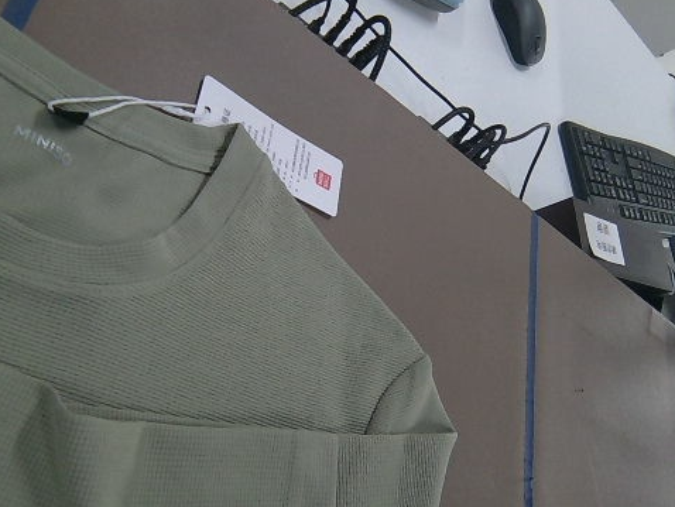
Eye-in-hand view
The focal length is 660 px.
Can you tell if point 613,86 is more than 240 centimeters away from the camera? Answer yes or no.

No.

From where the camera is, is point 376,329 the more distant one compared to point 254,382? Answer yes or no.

Yes.

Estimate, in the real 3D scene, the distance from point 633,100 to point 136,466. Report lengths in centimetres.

108.8 centimeters.

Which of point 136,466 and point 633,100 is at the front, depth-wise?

Point 136,466.

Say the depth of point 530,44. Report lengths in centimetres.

85.4 centimeters.

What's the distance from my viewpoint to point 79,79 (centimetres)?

30.4 centimeters.

